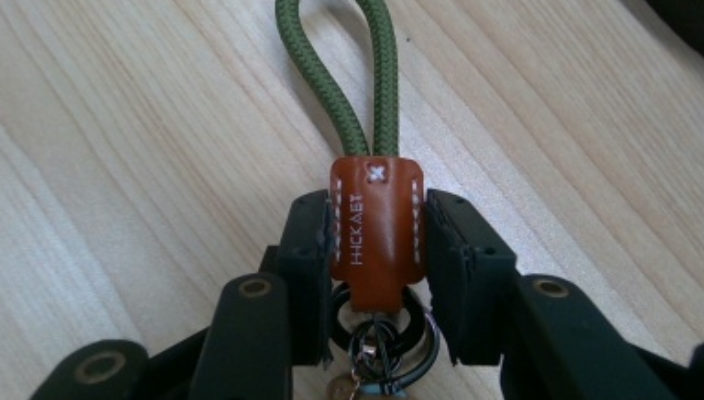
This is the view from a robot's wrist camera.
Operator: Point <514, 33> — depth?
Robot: About 13.2 cm.
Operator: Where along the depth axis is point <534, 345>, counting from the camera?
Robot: About 6.2 cm.
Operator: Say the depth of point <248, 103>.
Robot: About 12.6 cm.
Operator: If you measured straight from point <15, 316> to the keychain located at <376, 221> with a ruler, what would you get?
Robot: About 11.3 cm.
